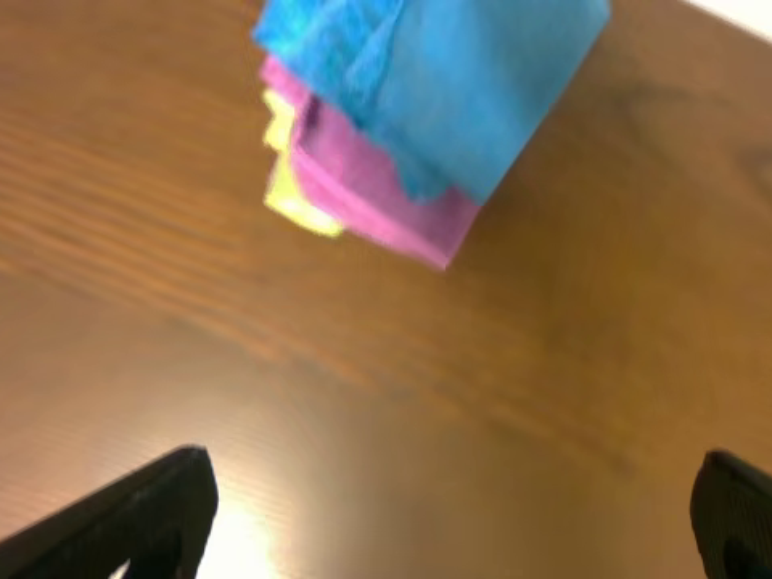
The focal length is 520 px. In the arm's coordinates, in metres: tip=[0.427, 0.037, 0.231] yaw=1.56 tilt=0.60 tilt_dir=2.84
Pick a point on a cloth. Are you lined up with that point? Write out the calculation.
Cloth: pixel (393, 45)
Where the gripper would land, going straight down: (372, 387)
Error right in the picture ≈ -0.003 m
Error up in the picture ≈ 0.159 m
Picture right, in the arm's axes = (cos(yaw), sin(yaw)) = (cos(1.56), sin(1.56)) = (0.011, 1.000)
Picture up, in the arm's axes = (-sin(yaw), cos(yaw)) = (-1.000, 0.011)
Move = error right × picture right + error up × picture up = -0.003 × (0.011, 1.000) + 0.159 × (-1.000, 0.011) = (-0.159, -0.001) m
New position = tip + move = (0.427, 0.037) + (-0.159, -0.001) = (0.268, 0.036) m
Distance to move = √((-0.159)² + (-0.001)²) = 0.159 m
Lined up (within 0.02 m)? 0.159 ≥ 0.02, so no
